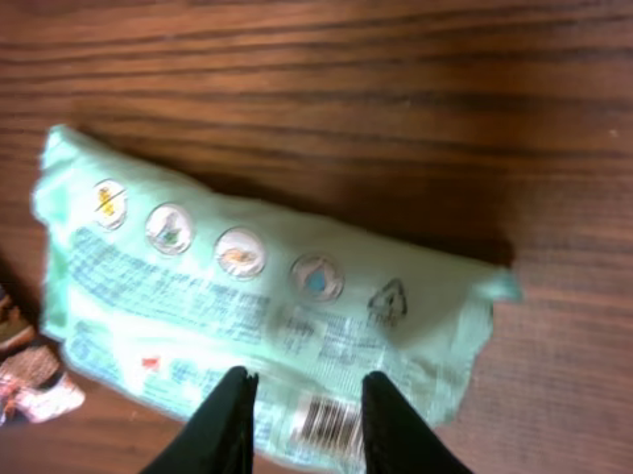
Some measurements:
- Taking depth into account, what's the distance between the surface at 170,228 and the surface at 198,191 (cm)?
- 1.2 cm
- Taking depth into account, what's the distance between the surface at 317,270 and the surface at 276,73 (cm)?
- 4.9 cm
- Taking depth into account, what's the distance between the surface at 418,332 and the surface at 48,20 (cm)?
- 13.1 cm
